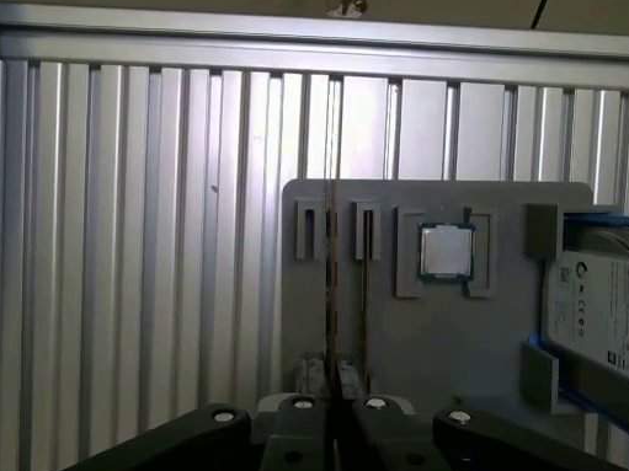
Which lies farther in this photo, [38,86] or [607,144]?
[607,144]

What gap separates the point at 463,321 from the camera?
13.00 inches

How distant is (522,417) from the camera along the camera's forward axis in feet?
1.106

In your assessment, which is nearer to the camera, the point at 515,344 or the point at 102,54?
the point at 102,54

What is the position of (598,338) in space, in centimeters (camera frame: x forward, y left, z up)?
(27.5, -15.7, -5.7)

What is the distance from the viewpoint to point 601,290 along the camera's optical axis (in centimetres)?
27.3

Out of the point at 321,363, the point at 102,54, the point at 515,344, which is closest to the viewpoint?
the point at 321,363

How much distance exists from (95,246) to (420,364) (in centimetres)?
23.0

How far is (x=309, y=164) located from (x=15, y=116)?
19.7cm

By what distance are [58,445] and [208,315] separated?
0.135m

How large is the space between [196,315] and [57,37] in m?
0.206

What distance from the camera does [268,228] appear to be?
324mm

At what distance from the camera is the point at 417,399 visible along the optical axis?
33.1 centimetres

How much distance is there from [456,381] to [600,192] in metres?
0.163

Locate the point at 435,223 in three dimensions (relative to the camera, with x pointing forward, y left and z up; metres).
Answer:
(0.318, -0.078, 0.008)

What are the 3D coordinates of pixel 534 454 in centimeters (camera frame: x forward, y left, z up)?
(9.3, -4.1, -4.1)

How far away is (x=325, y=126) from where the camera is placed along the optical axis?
1.057ft

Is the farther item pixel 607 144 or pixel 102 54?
pixel 607 144

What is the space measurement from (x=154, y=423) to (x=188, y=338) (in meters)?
0.060

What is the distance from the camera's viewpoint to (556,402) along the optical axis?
0.987ft

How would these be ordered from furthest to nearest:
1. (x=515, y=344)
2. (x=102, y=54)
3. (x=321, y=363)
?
1. (x=515, y=344)
2. (x=102, y=54)
3. (x=321, y=363)

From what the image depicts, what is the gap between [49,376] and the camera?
320 millimetres

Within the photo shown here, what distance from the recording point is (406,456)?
9.1cm
